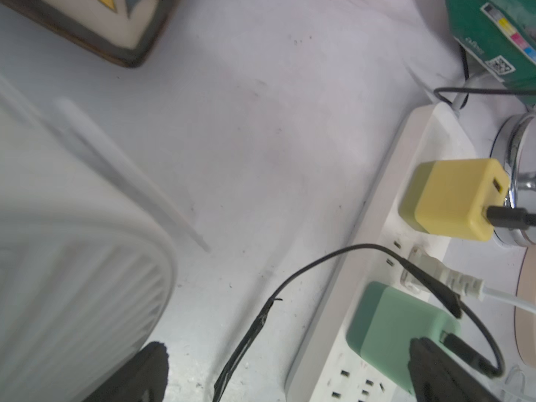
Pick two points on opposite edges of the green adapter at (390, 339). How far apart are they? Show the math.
Physical span ≈ 4.2 cm
Edges: (371, 365), (420, 300)
Span in the image = √((420 − 371)² + (365 − 300)²) = 81 px
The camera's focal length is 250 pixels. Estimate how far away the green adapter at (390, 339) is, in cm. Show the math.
Distance from the camera = focal length × physical span ÷ span in the image = 250 × 4.2 ÷ 81 = 13.0 cm
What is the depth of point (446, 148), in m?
0.185
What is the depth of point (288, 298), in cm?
16.4
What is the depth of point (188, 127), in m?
0.128
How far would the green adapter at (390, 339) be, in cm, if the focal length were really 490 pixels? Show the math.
Distance from the camera = focal length × physical span ÷ span in the image = 490 × 4.2 ÷ 81 = 25.4 cm
